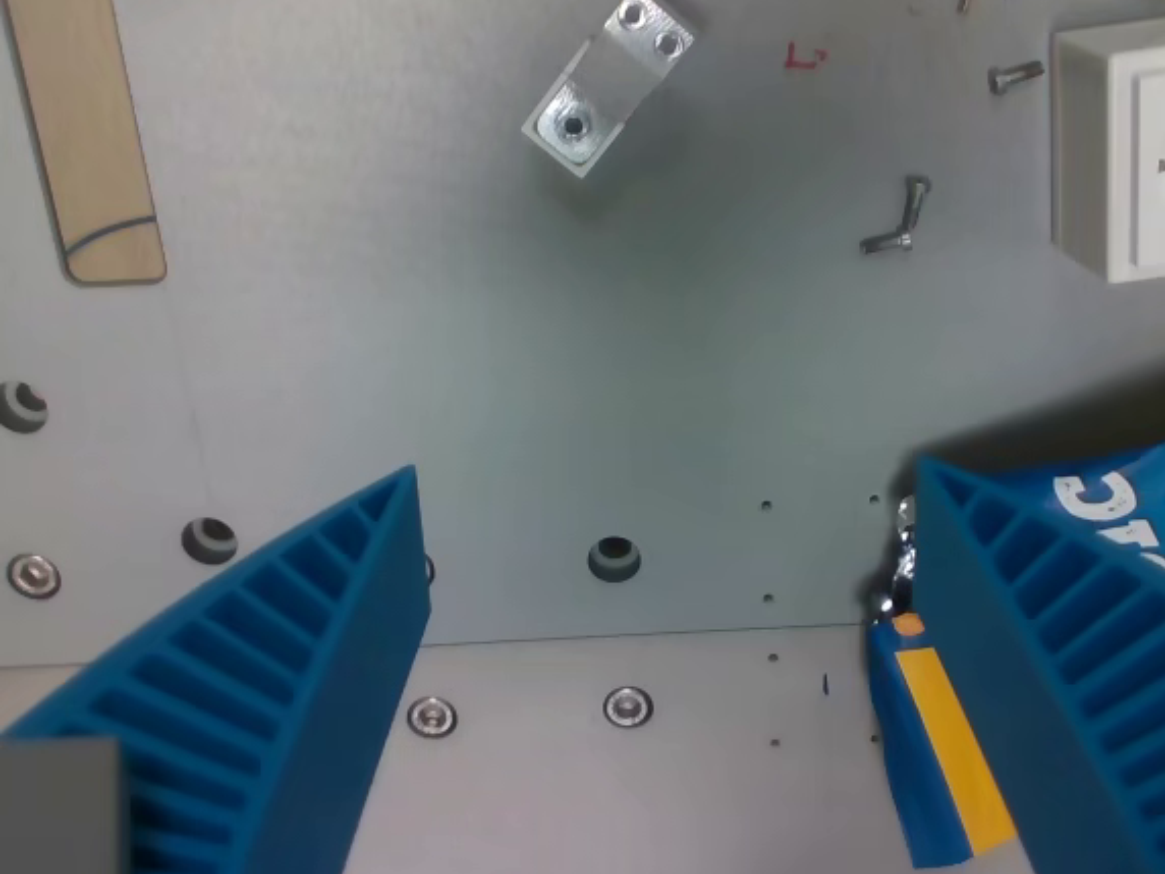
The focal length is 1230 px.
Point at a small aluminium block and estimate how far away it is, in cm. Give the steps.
Position in the image: (605, 78)
Edge pixels: (550, 154), (669, 4)
Size in pixels = √((669 - 550)² + (154 - 4)²) = 191 px
Actual size ≈ 4.8 cm
Depth = focal length × actual size / size in pixels = 1230 × 4.8 / 191 = 30.9 cm
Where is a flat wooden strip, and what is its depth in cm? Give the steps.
Position in the image: (84, 94)
Edge pixels: (26, 103), (126, 82)
Size in pixels = √((126 - 26)² + (103 - 82)²) = 102 px
Actual size ≈ 2.7 cm
Depth = focal length × actual size / size in pixels = 1230 × 2.7 / 102 = 32.6 cm
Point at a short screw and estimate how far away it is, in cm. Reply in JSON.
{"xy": [1015, 78], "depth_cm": 32.6}
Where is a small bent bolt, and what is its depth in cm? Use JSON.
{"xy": [913, 206], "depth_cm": 34.0}
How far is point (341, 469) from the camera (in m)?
0.368
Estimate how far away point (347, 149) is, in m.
0.330
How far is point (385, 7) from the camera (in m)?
0.315
